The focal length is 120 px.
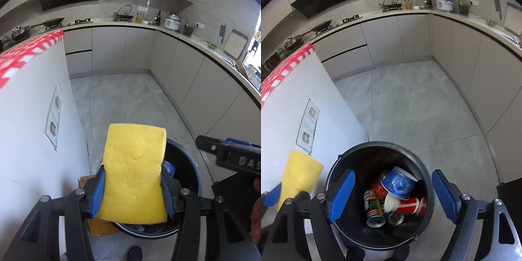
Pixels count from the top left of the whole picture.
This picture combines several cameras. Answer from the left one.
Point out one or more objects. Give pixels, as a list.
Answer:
- cutting board (236, 43)
- red-checked cloth (15, 54)
- rice cooker (172, 22)
- white counter (25, 130)

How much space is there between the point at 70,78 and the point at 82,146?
52.00 inches

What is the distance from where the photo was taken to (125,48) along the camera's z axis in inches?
54.12

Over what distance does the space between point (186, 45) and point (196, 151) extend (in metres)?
1.06

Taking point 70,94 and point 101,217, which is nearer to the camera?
point 101,217

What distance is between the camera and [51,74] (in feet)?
0.90

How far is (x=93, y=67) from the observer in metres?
1.50

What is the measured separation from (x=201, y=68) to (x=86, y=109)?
3.849 ft

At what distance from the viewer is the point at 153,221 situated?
0.08 meters

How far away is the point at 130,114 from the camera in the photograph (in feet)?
4.06

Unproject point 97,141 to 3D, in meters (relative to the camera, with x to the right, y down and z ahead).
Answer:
(-0.283, 0.091, 1.016)

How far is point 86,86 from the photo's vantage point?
1446 mm

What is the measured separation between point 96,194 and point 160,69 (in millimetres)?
1682

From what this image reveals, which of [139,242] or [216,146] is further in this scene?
[139,242]

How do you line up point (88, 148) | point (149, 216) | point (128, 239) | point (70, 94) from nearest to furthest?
point (149, 216)
point (70, 94)
point (128, 239)
point (88, 148)

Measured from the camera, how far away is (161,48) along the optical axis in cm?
126.4

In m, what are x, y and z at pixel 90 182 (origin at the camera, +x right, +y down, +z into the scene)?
(-0.032, 0.041, 0.088)

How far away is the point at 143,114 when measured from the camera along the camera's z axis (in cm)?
126.3
